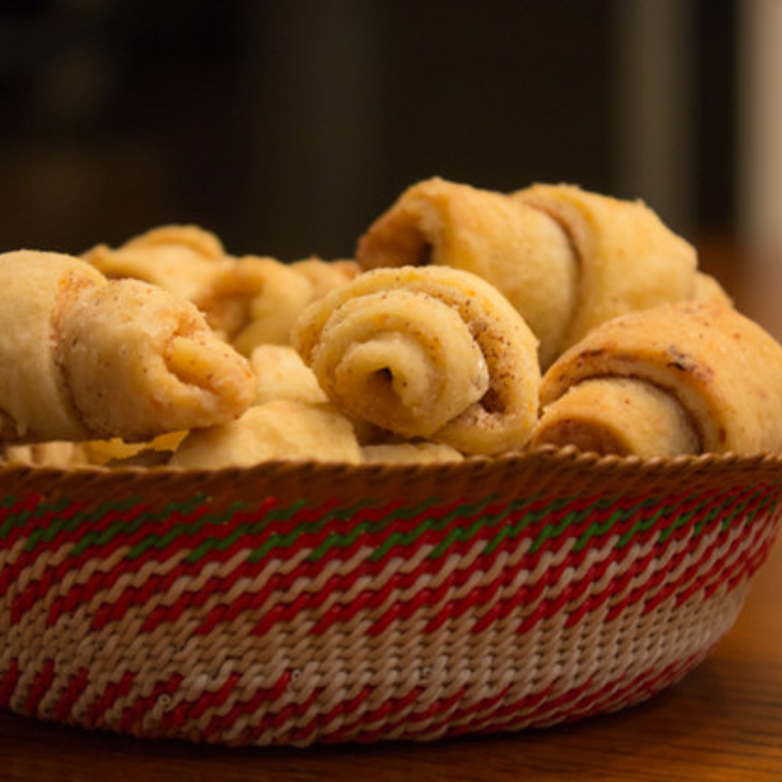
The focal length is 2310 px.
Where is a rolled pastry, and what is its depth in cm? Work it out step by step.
Position in the image: (540, 252)
Edge pixels: (376, 223), (693, 279)
Span in the image = √((693 − 376)² + (279 − 223)²) = 322 px
Physical span ≈ 6.0 cm
Distance = focal length × physical span ÷ span in the image = 2310 × 6.0 ÷ 322 = 43.0 cm
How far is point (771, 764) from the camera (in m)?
0.35
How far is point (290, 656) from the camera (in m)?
0.35
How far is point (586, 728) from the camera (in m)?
0.37
